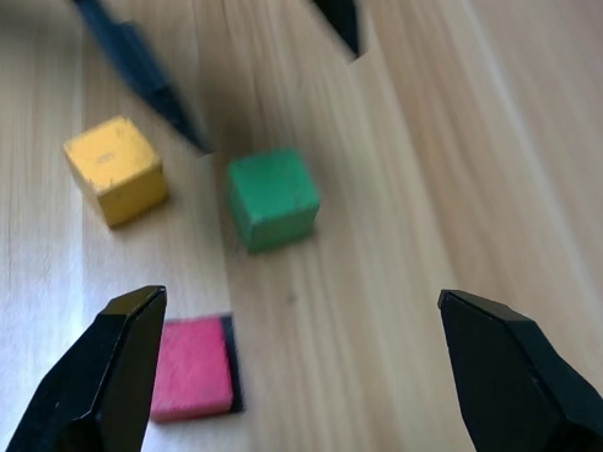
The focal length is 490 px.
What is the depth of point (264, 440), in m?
0.25
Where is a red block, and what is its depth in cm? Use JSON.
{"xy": [193, 388], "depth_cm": 22.0}
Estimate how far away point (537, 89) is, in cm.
37.0
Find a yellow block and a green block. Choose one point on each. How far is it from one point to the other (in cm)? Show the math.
Yellow block: pixel (114, 163), depth ~ 26.7 cm
Green block: pixel (273, 195), depth ~ 27.2 cm
Gap across the image ~ 8.9 cm
Depth gap = 27.2 - 26.7 = 0.5 cm
Total distance = sqrt(gap across the image**2 + depth gap**2) = sqrt(8.9**2 + 0.5**2) = 8.9 cm
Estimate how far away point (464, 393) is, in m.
0.11
